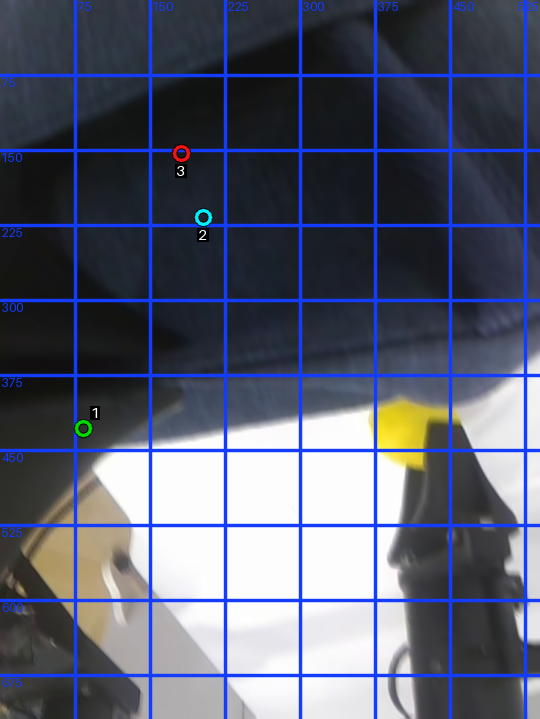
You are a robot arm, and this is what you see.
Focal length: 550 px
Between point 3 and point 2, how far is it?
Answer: 1.4 centimeters.
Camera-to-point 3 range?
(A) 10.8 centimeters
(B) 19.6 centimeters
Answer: A
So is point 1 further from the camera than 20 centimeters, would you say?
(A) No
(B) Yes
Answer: A
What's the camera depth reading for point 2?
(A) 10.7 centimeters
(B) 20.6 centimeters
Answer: A
